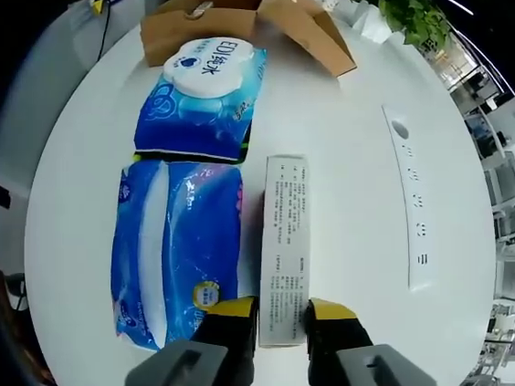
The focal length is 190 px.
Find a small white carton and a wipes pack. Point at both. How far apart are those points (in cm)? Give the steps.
Small white carton: pixel (287, 224), depth ≈ 10.9 cm
Wipes pack: pixel (175, 252), depth ≈ 9.2 cm
Difference in the image plane ≈ 6.2 cm
Depth difference = 10.9 - 9.2 = 1.7 cm
Straight-line distance = sqrt(difference in the image plane^2 + depth difference^2) = sqrt(6.2^2 + 1.7^2) = 6.4 cm
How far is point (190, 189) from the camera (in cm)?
10.4
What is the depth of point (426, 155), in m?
0.275
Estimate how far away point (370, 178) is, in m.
0.216
